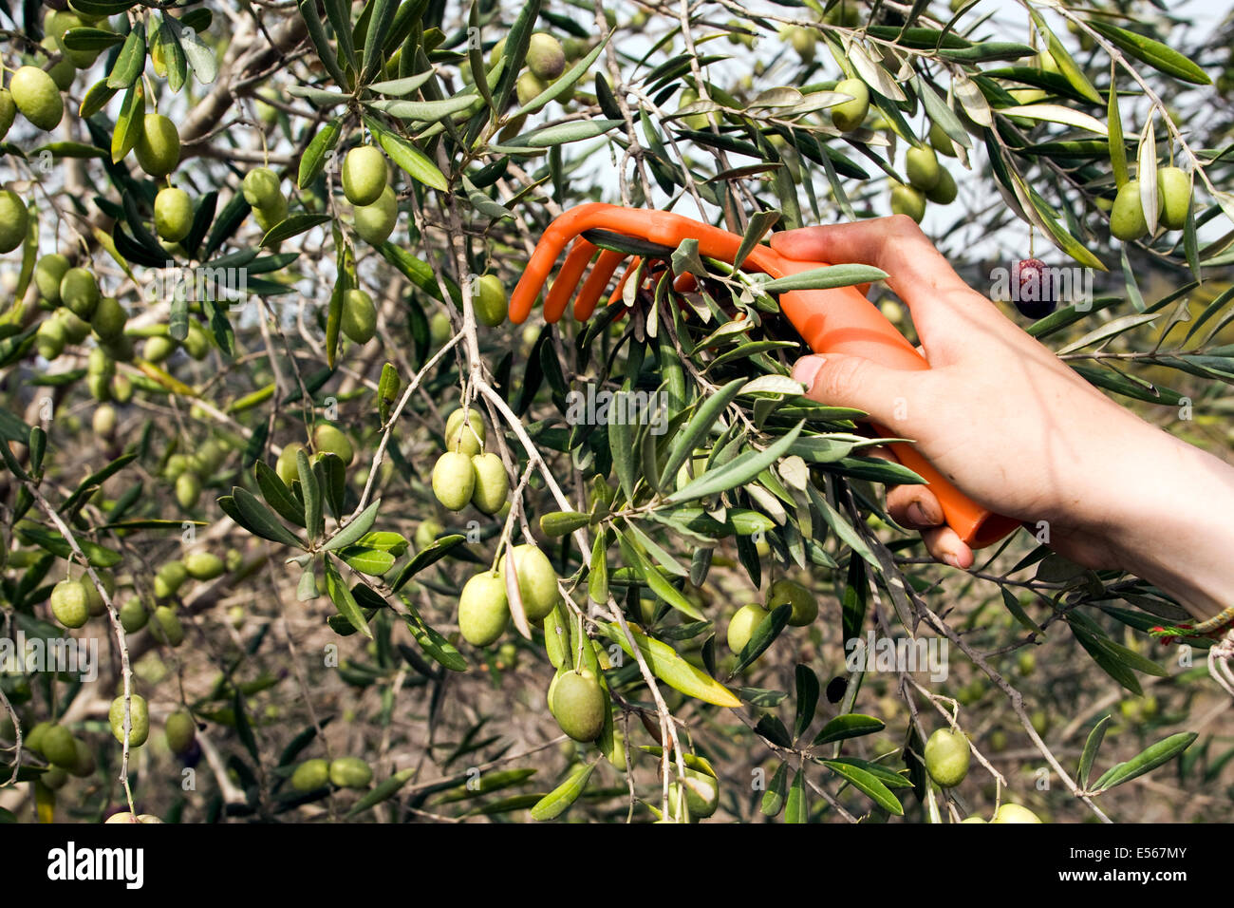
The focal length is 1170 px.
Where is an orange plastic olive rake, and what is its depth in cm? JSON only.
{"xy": [802, 311], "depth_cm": 39.7}
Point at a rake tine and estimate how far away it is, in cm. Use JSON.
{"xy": [568, 278], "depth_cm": 40.5}
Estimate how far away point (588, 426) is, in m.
0.427
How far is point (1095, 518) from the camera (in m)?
0.370
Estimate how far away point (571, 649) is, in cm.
35.8
